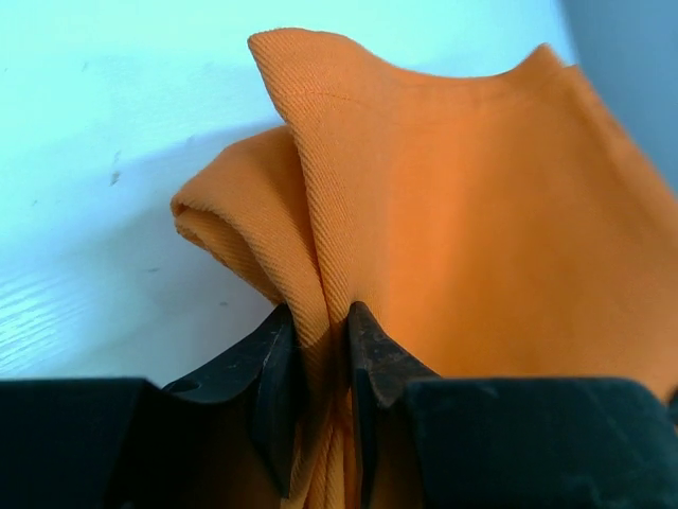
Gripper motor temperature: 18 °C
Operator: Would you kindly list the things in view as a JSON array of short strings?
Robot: ["orange cloth", "black gripper fingers", "pale surface with dark marks"]
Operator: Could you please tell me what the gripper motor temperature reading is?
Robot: The gripper motor temperature reading is 18 °C.
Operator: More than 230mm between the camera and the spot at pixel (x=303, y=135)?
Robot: No
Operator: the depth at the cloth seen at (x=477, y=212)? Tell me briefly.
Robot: 328mm.
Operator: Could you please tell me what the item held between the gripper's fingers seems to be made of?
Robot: Woven twill fabric
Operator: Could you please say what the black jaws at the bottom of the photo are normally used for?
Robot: Gripping and holding objects
